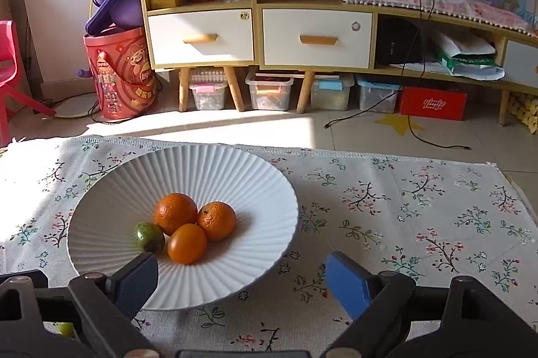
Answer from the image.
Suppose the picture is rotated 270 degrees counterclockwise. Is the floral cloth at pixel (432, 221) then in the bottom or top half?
bottom
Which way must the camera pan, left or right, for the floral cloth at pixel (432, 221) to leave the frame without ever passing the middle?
left
